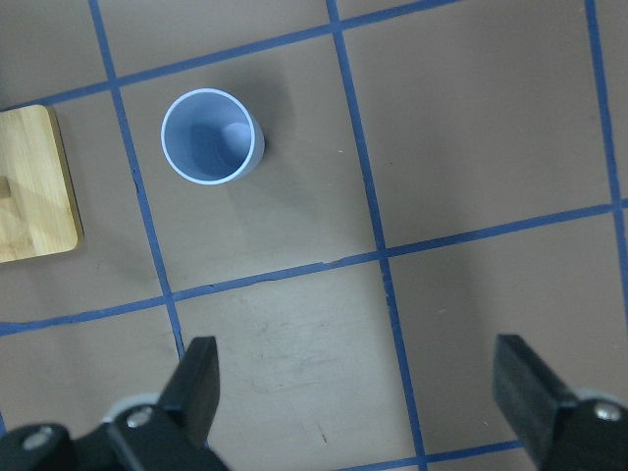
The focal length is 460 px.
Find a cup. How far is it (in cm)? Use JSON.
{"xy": [212, 139], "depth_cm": 46.9}
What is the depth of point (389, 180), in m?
0.471
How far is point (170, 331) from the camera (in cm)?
50.7
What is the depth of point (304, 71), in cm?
46.1
